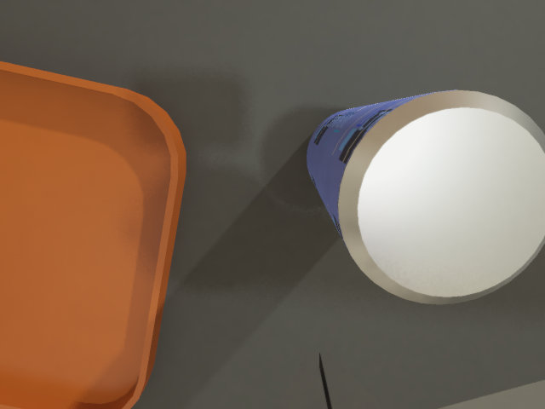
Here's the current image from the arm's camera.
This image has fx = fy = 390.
Measured in 3D, the distance from the can at (434, 192) to the spot at (521, 387) is 156.1 centimeters.
Checking the spot at (521, 387) against the can at (434, 192), the one with less depth is the can at (434, 192).
The distance between the camera and the spot at (89, 308) comes out to 24.1 centimeters.
